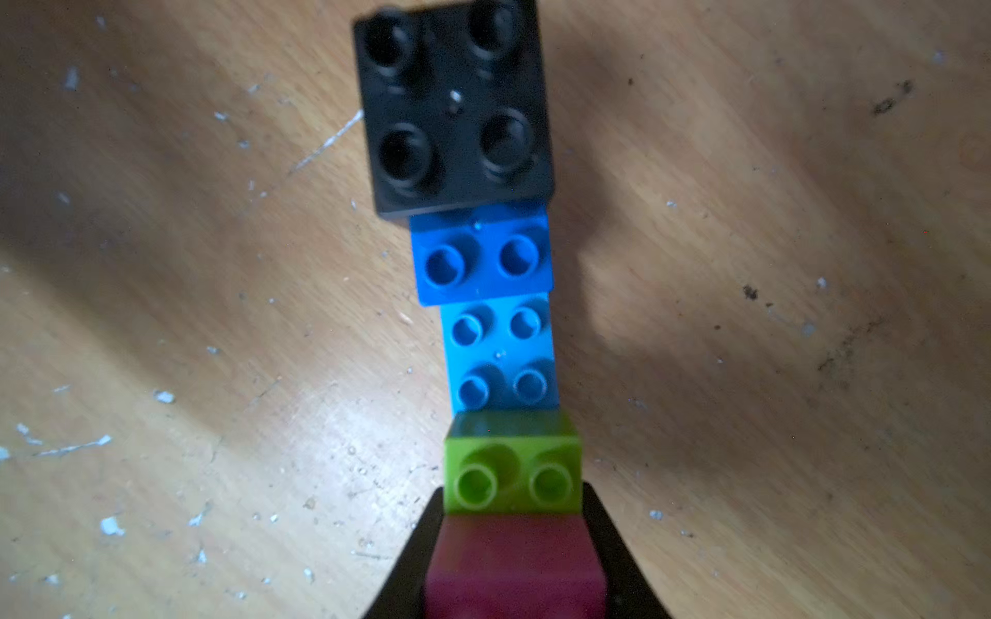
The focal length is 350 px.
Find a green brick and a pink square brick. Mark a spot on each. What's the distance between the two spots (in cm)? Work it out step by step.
Green brick: pixel (511, 471), depth ≈ 7.1 cm
Pink square brick: pixel (513, 567), depth ≈ 5.8 cm
Offset across the image ≈ 0.9 cm
Depth offset = 7.1 − 5.8 = 1.3 cm
Straight-line distance = √(offset across the image² + depth offset²) = √(0.9² + 1.3²) = 1.6 cm
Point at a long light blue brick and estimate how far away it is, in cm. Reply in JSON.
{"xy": [500, 354], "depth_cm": 8.7}
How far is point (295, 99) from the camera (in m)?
0.117
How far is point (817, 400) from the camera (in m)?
0.114
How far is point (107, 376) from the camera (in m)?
0.126
